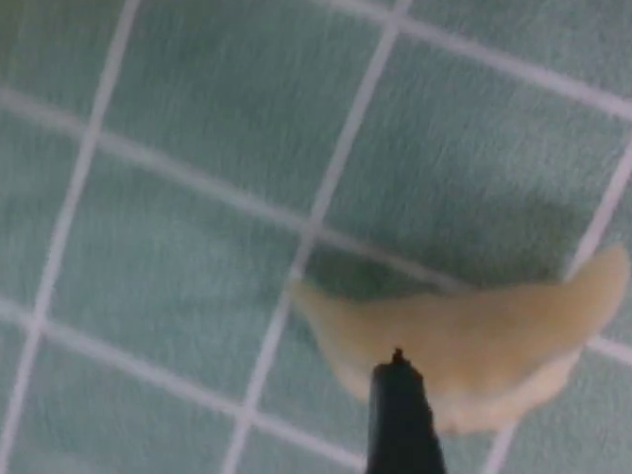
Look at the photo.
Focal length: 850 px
- Give me the range from the camera to the point at [158, 288].
- 7.0 inches from the camera.
- The point at [4, 425] — depth?
- That's 7.4 inches.
- Please estimate how far the point at [566, 316] lies from the point at [461, 71].
- About 2.0 inches.
- In this picture, how far from the camera is the point at [461, 71]?
- Estimated at 6.4 inches.
- Depth estimate for the point at [236, 246], please.
- The point at [236, 246] sits about 6.8 inches away.
